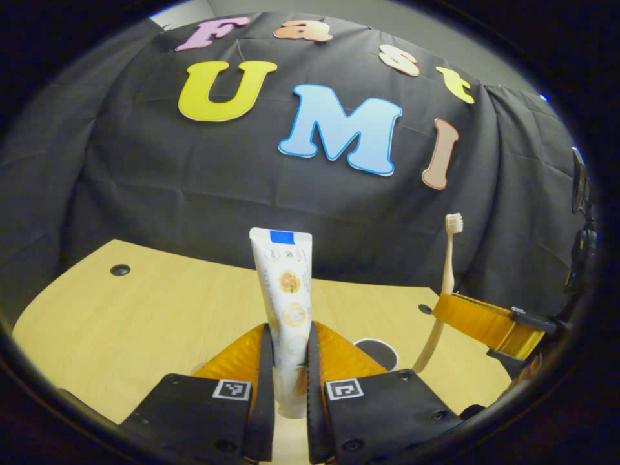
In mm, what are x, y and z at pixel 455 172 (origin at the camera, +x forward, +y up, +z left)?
(629, 264, -577)

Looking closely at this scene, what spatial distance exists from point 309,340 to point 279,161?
0.58 m

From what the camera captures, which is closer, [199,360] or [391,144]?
[199,360]

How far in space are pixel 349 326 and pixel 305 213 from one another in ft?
1.30

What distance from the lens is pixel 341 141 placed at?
1.903 feet

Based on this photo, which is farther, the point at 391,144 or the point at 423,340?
the point at 391,144

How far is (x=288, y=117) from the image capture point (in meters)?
0.55

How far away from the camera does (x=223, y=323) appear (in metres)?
0.33

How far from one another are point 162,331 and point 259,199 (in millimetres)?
486

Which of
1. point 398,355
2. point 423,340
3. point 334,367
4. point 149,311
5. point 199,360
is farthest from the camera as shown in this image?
point 423,340

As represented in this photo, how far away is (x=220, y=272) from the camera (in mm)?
502

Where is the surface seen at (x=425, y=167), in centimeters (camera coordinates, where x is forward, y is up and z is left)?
(61.5, 25.8, -41.5)

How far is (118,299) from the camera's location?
25.8 centimetres

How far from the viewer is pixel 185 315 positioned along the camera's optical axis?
31.1 centimetres

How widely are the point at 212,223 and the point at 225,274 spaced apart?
206mm

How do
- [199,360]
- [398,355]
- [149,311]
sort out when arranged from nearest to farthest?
[199,360], [149,311], [398,355]

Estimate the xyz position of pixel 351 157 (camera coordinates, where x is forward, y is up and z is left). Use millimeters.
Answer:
(595, 264, -131)

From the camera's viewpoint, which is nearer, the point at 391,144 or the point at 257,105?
the point at 257,105

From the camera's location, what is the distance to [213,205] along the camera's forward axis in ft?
1.93

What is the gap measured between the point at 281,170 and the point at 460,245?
724mm

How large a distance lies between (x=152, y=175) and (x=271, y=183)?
1.345ft

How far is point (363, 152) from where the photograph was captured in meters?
0.59

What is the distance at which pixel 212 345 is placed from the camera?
10.58 inches
